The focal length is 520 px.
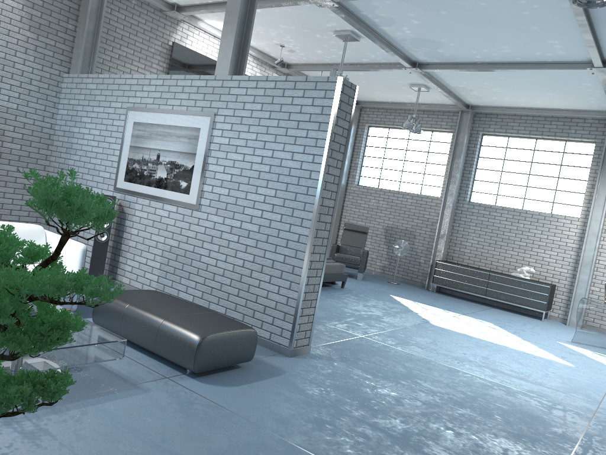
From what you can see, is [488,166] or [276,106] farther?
[488,166]

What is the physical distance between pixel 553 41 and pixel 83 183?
633cm

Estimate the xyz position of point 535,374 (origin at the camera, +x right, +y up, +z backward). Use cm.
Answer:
(252, -158, -567)

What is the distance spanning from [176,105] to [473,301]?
7.48 metres

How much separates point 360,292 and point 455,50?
4.20m

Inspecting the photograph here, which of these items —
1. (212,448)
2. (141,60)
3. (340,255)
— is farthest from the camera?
(340,255)

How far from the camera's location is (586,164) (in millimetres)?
10108

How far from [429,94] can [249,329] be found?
8117 millimetres

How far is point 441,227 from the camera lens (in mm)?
11272

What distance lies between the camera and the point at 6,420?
8.85 ft

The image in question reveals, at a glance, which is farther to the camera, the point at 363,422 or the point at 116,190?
the point at 116,190

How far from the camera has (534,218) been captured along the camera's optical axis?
10.4 metres

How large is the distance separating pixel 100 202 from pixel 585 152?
1067cm

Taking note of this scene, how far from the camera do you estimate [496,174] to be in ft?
36.3

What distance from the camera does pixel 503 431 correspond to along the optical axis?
382 cm

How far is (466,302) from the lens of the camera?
1040 cm

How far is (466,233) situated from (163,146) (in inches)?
292

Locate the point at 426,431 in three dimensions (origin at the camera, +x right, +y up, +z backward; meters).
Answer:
(0.84, -1.38, -3.56)

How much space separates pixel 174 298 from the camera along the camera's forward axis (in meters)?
4.60

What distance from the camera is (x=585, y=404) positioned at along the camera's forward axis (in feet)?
16.0

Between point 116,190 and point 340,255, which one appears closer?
point 116,190

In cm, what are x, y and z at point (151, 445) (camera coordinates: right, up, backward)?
(-79, -113, -272)

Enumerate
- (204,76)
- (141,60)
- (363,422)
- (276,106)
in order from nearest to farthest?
(363,422)
(276,106)
(204,76)
(141,60)
